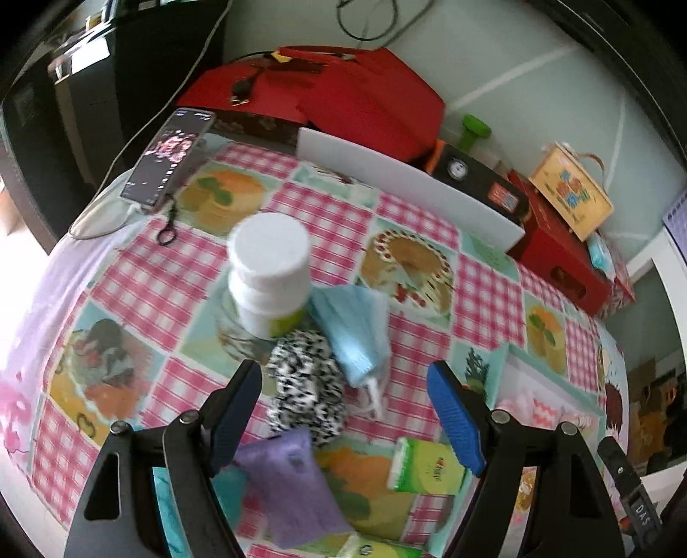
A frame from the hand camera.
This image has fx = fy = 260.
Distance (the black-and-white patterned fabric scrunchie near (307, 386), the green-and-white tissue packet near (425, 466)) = 11.4 cm
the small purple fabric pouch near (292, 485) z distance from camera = 15.3 cm
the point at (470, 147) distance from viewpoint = 50.8 cm
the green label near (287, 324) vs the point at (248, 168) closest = the green label near (287, 324)
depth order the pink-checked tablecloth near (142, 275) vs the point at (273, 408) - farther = the pink-checked tablecloth near (142, 275)
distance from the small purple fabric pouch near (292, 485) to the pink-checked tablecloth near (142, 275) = 23.6 cm
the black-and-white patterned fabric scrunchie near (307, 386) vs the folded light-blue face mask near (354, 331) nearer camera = the black-and-white patterned fabric scrunchie
